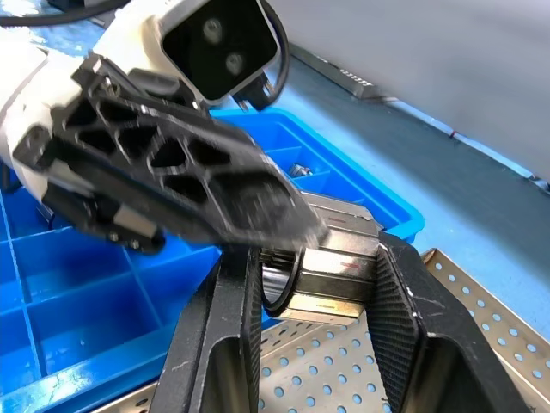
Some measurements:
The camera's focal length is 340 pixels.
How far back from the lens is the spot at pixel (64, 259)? 226 millimeters
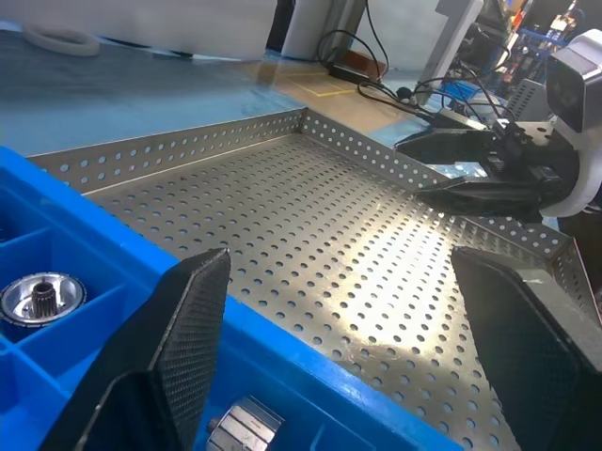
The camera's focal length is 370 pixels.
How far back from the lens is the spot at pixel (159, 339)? 63 millimeters
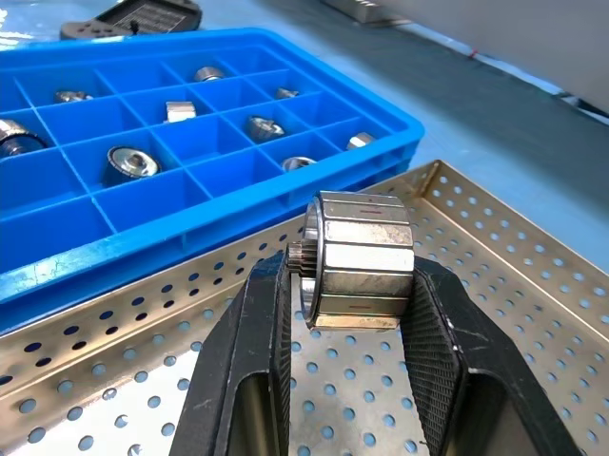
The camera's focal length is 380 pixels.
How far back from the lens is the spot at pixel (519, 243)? 273 millimeters
